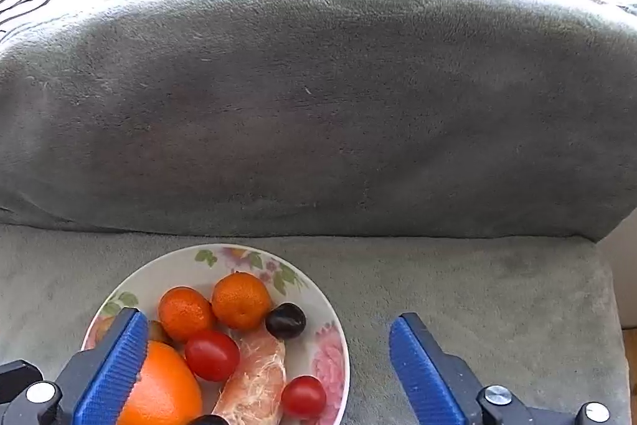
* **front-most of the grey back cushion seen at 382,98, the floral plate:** The grey back cushion
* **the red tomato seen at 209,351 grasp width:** 3 centimeters
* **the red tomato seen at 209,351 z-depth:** 22 centimeters
